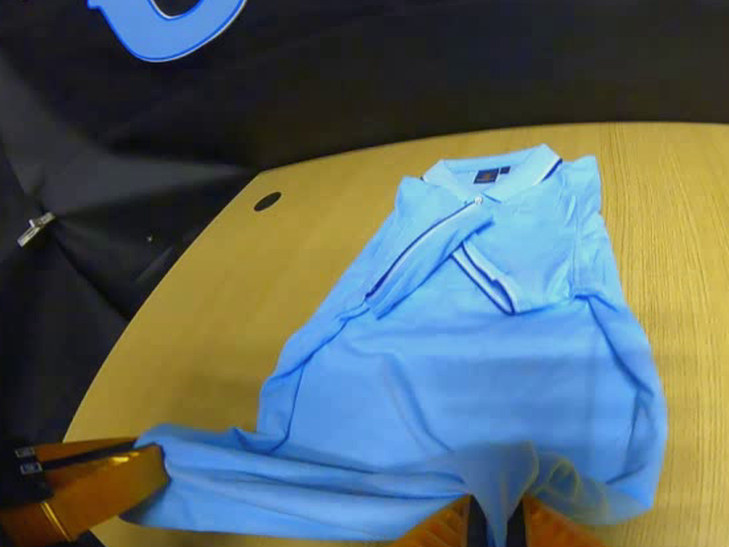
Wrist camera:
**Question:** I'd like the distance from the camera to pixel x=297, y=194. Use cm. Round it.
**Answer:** about 68 cm

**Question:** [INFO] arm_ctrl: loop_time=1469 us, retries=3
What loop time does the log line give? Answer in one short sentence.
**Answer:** The loop time is 1469 us.

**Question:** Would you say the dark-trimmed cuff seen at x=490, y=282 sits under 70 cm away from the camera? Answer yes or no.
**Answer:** yes

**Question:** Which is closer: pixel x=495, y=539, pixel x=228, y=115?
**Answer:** pixel x=495, y=539

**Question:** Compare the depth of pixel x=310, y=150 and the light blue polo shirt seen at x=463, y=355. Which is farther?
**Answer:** pixel x=310, y=150

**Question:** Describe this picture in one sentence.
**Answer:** A light blue polo shirt lies on a wooden table with its sleeves folded inward, while orange grippers hold its lower edge.

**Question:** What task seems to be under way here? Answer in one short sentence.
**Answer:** The robot seems to be folding a garment.

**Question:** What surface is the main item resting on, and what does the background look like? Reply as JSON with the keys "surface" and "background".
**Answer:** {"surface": "light wood-grain tabletop", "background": "black"}

